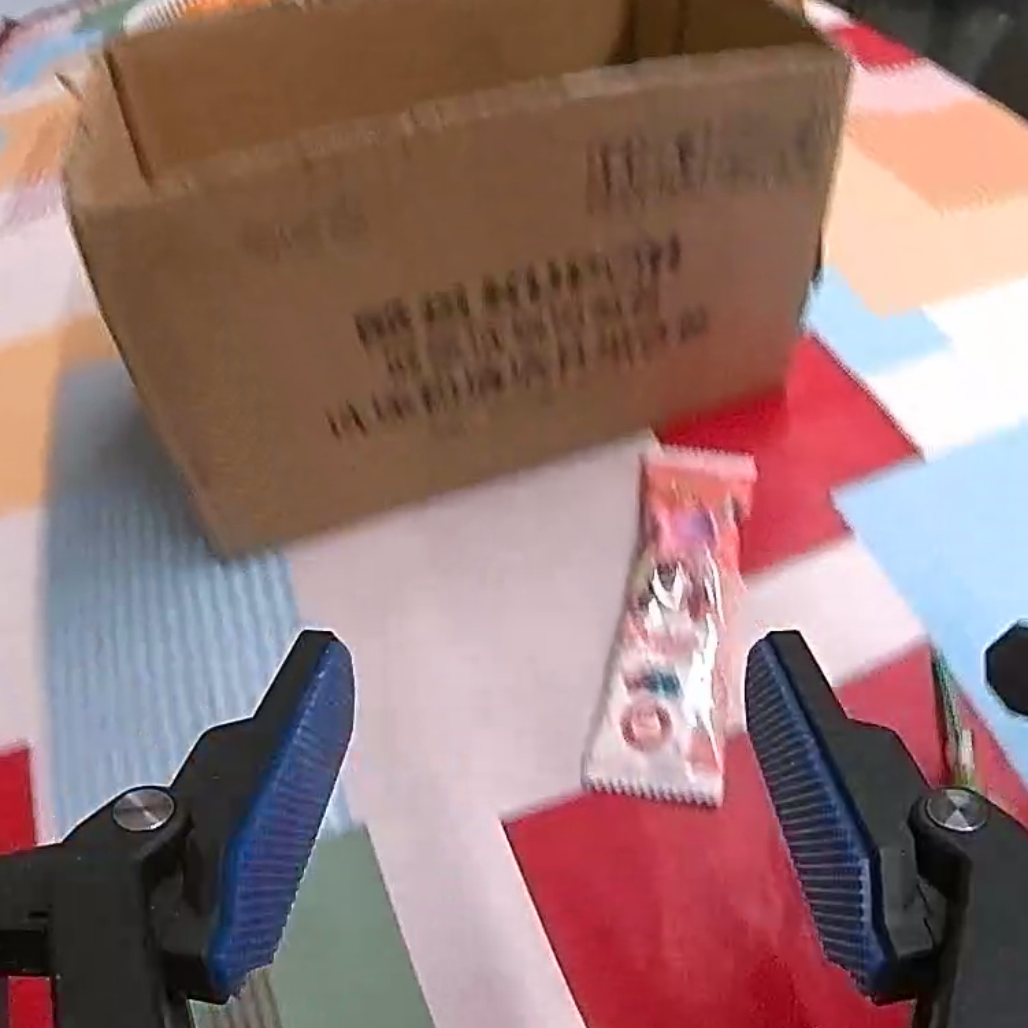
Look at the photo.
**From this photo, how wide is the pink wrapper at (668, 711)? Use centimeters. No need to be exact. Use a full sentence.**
Width-wise, the pink wrapper at (668, 711) comes in at 4 cm.

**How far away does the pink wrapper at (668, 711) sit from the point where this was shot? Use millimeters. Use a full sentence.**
In this image, the depth of the pink wrapper at (668, 711) is roughly 235 mm.

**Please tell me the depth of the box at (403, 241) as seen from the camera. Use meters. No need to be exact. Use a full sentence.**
The box at (403, 241) has a depth from the camera of 0.22 m.

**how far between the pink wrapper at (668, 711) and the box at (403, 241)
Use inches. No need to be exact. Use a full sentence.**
The real-world distance between the pink wrapper at (668, 711) and the box at (403, 241) is approximately 6 in.

